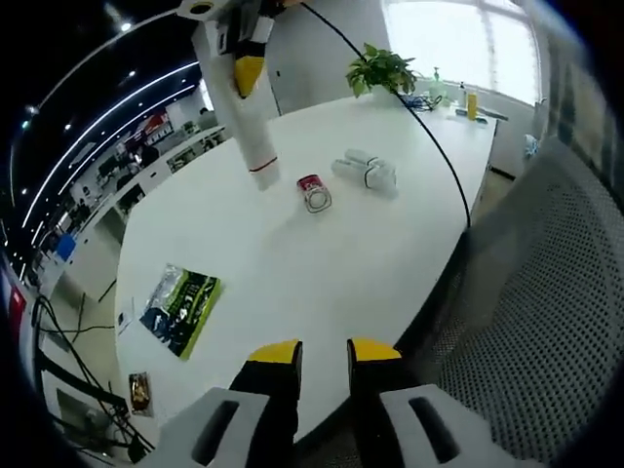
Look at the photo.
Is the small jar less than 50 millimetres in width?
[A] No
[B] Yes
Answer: B
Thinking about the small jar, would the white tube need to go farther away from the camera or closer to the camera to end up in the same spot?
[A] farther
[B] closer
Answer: A
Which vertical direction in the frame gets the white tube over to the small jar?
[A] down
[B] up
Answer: A
